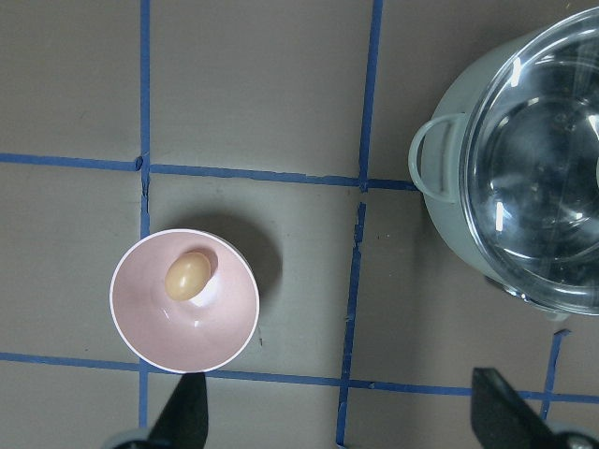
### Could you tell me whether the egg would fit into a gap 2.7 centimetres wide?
No

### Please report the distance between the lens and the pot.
42.4 centimetres

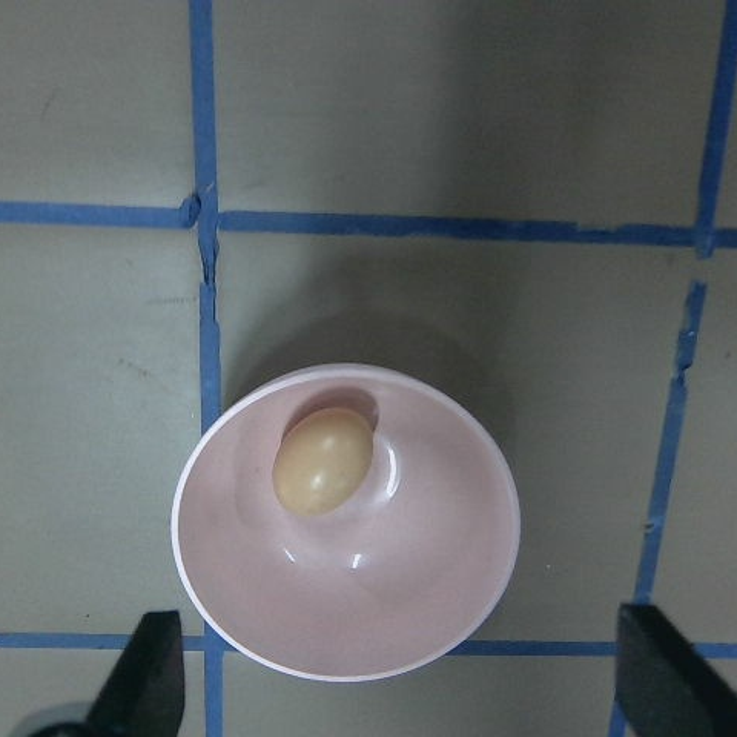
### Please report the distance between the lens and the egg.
32.8 centimetres

